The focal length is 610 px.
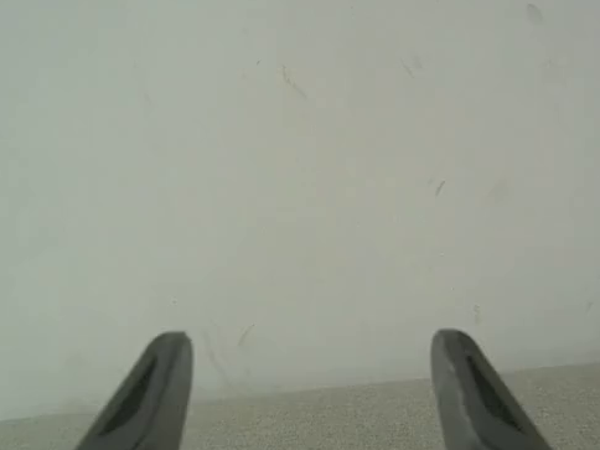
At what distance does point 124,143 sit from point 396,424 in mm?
319

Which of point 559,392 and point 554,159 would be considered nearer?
point 559,392

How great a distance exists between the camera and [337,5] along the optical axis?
476 mm

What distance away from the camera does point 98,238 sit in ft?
1.823

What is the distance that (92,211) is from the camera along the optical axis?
1.793 ft

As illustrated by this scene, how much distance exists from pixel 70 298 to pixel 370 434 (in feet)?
1.087

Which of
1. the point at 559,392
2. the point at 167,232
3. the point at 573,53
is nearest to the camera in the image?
the point at 559,392

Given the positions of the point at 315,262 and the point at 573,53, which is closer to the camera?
the point at 573,53

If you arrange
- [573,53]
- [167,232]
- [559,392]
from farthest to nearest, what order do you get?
[167,232] → [573,53] → [559,392]

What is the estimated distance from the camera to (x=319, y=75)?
0.493m

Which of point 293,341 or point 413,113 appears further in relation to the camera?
point 293,341

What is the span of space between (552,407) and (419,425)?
8.6cm

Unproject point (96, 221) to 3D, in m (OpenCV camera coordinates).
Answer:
(-0.181, -0.002, 0.550)

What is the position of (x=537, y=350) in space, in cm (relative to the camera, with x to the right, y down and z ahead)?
(22.9, 12.2, 56.9)

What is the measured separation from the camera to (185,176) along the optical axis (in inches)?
20.86

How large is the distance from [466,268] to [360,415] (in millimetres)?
194

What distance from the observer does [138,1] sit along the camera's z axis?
48.6 cm

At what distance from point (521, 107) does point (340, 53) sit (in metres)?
0.154

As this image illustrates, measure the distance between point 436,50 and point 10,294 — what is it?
1.451 ft

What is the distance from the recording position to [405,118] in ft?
1.642

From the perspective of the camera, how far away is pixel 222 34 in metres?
0.488

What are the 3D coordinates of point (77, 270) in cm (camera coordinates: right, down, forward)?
(-20.4, 4.3, 56.7)

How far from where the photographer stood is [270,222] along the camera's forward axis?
539 millimetres
